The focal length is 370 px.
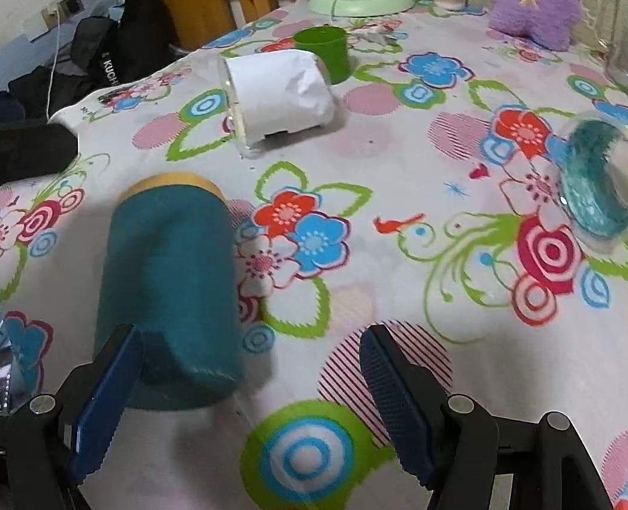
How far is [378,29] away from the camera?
14.08 inches

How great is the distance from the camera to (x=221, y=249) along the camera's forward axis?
16.2 cm

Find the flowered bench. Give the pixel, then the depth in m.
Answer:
[462, 304], 0.175 m

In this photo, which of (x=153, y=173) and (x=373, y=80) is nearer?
(x=153, y=173)

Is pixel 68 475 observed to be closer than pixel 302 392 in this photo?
Yes

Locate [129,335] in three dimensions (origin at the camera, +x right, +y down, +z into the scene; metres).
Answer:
(-0.055, 0.026, 0.100)

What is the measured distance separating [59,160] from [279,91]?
0.553 ft

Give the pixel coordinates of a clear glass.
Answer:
[608,180]

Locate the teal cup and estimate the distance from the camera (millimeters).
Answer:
(168,292), 134 millimeters

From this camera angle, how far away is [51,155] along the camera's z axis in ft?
0.289

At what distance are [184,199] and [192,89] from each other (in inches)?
10.12

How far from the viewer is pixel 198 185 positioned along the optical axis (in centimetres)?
17.4

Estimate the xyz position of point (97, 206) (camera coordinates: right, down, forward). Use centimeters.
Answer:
(-17.2, -3.8, 25.4)

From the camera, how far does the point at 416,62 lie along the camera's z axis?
338mm

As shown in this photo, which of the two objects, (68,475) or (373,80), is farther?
(373,80)

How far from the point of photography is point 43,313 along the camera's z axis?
0.193 meters

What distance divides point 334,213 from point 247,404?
0.121 m

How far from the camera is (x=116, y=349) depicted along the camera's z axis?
9.1cm

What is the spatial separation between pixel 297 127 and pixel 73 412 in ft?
0.767

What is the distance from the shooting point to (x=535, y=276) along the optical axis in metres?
0.177
